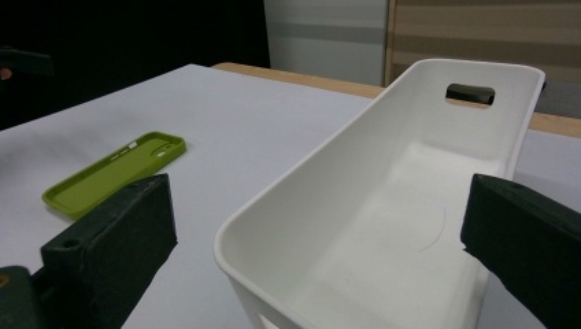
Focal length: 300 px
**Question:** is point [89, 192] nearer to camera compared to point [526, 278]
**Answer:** no

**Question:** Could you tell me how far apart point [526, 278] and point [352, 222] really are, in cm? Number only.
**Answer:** 18.4

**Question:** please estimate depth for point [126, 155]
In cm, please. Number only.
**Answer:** 38.4

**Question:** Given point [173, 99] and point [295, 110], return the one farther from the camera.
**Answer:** point [173, 99]

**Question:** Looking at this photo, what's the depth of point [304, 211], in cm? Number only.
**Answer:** 18.4

